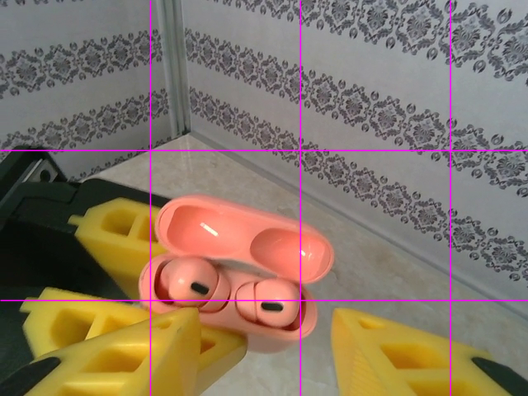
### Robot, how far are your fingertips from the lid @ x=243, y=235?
1.1 inches

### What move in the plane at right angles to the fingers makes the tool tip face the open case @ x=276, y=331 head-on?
0.1 inches right and 0.4 inches down

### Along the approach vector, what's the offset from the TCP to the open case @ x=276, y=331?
0.3 inches

